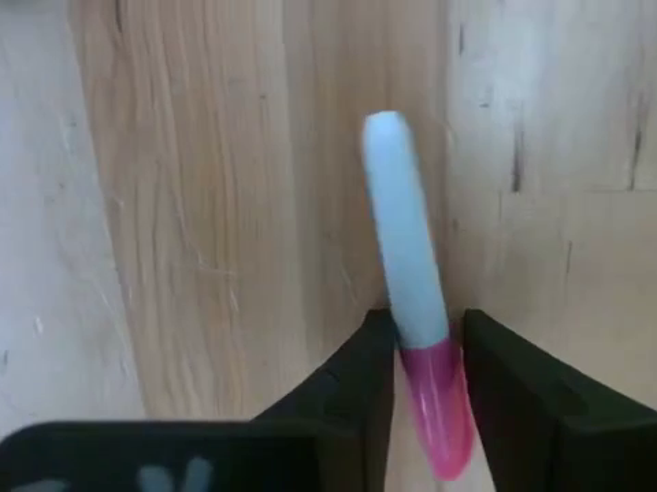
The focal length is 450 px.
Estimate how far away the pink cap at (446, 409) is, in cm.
9.8
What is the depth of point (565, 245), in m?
0.09
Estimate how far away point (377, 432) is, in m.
0.07
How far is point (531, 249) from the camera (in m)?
0.09
